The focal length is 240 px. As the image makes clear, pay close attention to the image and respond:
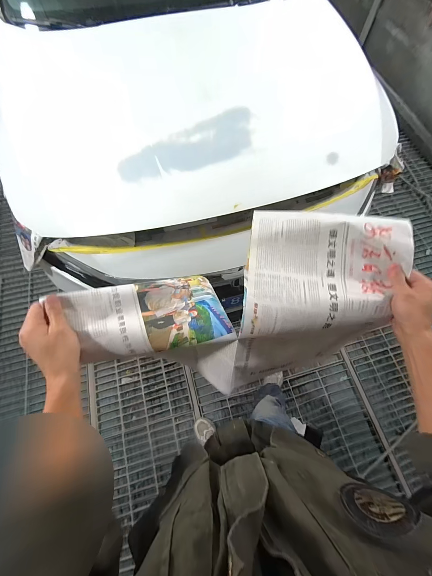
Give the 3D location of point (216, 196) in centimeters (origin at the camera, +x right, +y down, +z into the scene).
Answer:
(0.3, -30.5, 80.9)

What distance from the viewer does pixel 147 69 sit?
100.1 cm

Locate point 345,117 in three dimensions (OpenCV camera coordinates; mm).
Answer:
(453, -599, 852)

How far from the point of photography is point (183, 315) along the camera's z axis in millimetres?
405

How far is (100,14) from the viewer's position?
1467 mm

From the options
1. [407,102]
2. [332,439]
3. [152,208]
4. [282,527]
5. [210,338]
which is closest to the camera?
[282,527]

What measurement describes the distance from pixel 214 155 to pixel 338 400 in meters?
1.395

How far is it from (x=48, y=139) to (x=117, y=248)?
0.439 m

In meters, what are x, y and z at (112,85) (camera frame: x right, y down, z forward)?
(-0.422, -0.822, 0.987)

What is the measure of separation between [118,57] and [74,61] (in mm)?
180

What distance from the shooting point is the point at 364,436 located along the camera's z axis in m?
1.309

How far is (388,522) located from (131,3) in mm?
2747

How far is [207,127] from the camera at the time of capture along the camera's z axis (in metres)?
0.834

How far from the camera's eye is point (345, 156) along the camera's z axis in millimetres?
829

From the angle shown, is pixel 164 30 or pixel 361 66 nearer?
pixel 361 66

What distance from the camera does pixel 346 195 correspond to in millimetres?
979

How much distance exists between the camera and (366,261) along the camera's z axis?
0.426 meters

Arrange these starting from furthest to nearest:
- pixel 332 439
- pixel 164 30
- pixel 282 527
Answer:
pixel 332 439, pixel 164 30, pixel 282 527

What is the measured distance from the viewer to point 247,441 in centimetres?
47.9

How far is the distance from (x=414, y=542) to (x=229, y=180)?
83.9cm

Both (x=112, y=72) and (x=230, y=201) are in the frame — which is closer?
(x=230, y=201)

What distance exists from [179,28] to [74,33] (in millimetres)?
453

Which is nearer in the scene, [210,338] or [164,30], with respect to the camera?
[210,338]
